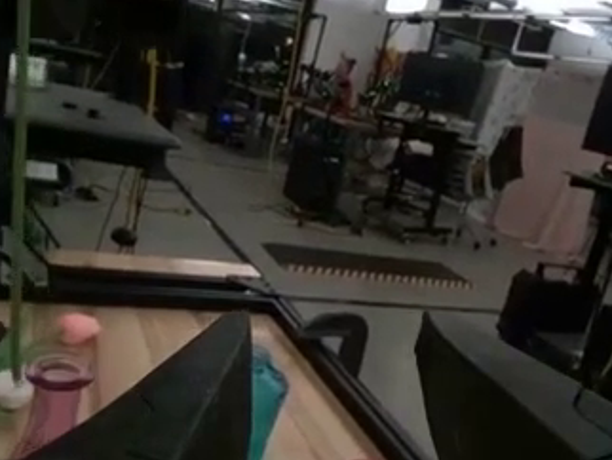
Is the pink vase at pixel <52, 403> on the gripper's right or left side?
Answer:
Confirmed: left.
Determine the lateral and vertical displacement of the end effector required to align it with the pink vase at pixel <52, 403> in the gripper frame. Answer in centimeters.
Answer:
It's 12.1 centimeters left and 12.5 centimeters down.
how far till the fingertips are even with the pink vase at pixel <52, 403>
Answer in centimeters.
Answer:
Roughly 15.1 centimeters ahead of the tips.
